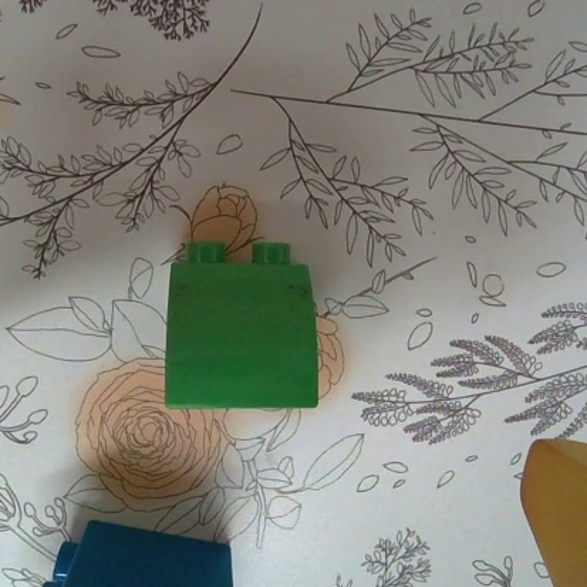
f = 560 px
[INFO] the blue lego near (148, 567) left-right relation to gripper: left
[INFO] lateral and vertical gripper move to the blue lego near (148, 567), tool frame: left by 2.3 cm; down by 5.0 cm
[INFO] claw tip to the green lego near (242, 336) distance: 3.1 cm
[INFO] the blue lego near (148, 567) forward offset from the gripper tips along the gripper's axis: 1.9 cm
